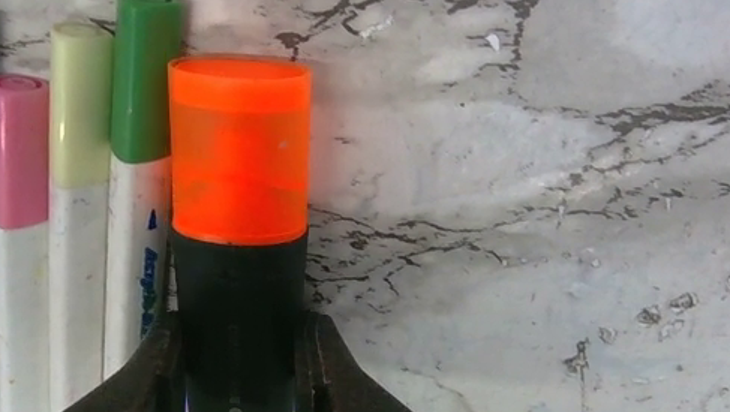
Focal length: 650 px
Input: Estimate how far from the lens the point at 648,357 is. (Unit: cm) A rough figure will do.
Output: Its depth is about 15 centimeters.
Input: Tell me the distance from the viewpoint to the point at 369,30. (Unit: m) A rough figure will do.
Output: Maybe 0.12 meters.
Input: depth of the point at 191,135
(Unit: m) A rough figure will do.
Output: 0.11 meters, roughly.
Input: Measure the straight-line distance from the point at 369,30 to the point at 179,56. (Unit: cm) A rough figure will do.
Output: About 4 centimeters, straight-line.
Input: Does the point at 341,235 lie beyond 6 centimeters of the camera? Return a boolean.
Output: true
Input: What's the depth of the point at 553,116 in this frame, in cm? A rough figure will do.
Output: Approximately 13 centimeters.
